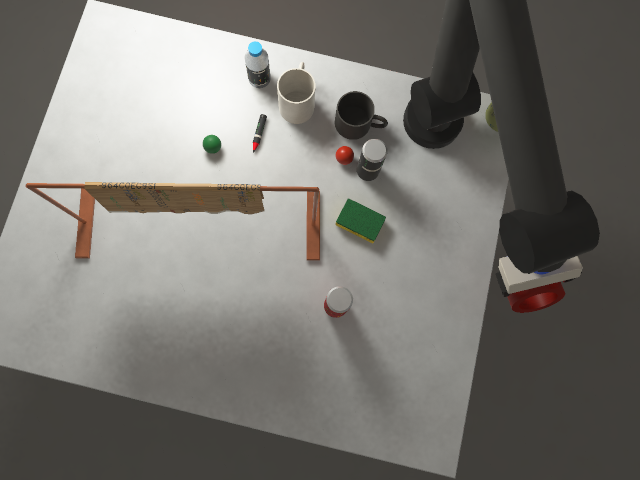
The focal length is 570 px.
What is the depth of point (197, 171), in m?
1.312
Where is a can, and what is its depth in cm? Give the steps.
Location: (338, 301)
Edge pixels: (328, 292), (346, 310)
Apparent span = √((346 - 328)² + (310 - 292)²) = 25 px
Actual span ≈ 5.1 cm
Depth = focal length × actual span / apparent span = 570 × 5.1 / 25 = 116.3 cm
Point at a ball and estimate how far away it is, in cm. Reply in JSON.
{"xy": [344, 155], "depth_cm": 128.8}
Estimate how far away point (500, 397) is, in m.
1.879
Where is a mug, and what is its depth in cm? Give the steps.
Location: (356, 114)
Edge pixels: (337, 130), (373, 104)
Apparent span = √((373 - 337)² + (130 - 104)²) = 44 px
Actual span ≈ 10.2 cm
Depth = focal length × actual span / apparent span = 570 × 10.2 / 44 = 132.1 cm
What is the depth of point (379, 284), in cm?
127.2
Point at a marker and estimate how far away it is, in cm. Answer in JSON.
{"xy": [259, 131], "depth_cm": 132.0}
